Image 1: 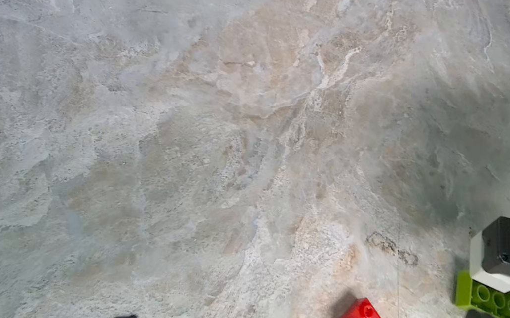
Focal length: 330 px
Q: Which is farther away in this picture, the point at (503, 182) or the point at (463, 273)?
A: point at (503, 182)
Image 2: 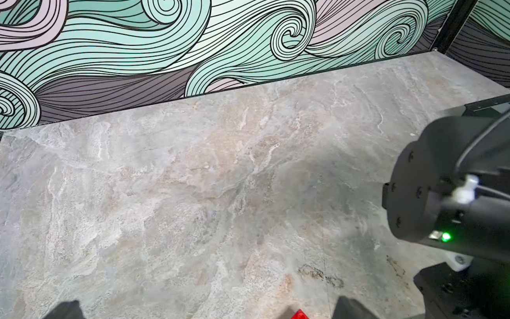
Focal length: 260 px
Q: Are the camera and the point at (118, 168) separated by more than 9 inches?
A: Yes.
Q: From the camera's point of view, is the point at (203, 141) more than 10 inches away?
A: Yes.
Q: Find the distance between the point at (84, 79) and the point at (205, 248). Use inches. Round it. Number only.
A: 17
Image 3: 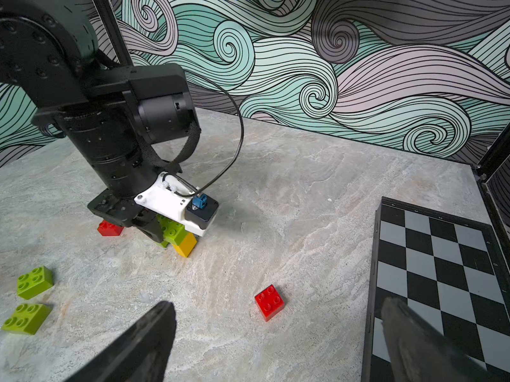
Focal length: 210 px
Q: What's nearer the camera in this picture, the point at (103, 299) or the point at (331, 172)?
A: point at (103, 299)
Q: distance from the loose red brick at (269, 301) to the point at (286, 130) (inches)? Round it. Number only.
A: 18
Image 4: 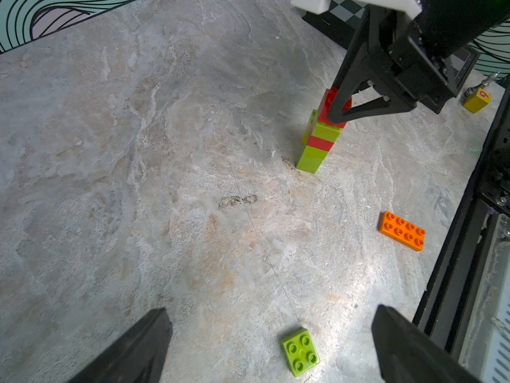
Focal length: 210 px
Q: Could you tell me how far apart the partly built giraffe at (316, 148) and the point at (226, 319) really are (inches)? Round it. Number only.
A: 9
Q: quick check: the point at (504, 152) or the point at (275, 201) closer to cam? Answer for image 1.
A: point at (275, 201)
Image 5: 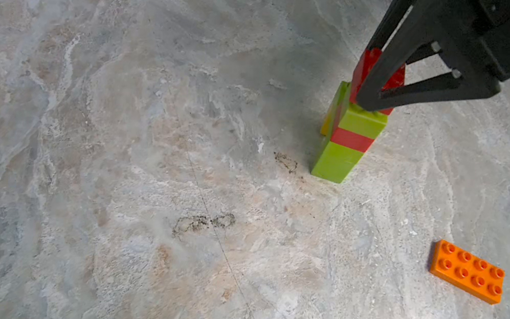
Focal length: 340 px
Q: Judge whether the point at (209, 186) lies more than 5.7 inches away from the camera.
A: Yes.
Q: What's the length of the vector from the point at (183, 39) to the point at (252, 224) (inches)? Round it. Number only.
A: 9
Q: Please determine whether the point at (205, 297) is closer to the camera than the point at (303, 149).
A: Yes.
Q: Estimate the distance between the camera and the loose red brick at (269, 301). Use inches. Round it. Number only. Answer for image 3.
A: 12
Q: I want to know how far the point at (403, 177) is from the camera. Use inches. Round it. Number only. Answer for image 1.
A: 14
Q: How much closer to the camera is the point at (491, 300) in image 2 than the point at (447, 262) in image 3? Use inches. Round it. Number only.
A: 3
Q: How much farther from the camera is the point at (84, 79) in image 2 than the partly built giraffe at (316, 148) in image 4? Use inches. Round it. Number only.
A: 9
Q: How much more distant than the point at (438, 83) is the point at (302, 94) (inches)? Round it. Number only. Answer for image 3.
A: 6
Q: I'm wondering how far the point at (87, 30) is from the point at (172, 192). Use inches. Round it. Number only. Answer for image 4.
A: 14
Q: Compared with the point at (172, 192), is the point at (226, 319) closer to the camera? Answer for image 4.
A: Yes.
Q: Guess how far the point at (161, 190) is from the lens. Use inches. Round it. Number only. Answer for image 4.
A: 12
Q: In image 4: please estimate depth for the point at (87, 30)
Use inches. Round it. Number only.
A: 16
